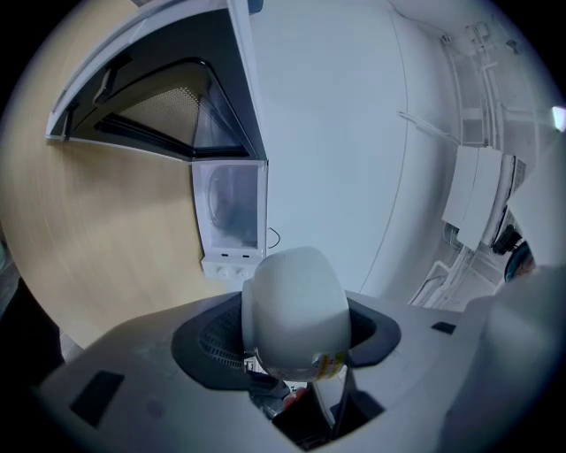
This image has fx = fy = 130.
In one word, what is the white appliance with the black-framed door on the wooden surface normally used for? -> Heating
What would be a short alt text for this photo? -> Robot gripper near an open microwave
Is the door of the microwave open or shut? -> Open
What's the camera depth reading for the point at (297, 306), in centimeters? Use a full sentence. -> Relative to the camera, the point at (297, 306) sits at a depth of 7.6 centimeters.
